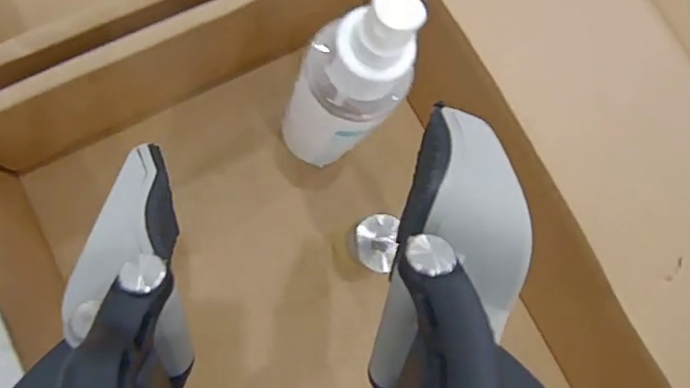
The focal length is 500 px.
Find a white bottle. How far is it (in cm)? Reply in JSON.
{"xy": [355, 76], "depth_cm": 15.8}
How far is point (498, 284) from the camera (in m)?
0.094
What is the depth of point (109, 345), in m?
0.076
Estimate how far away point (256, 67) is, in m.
0.270
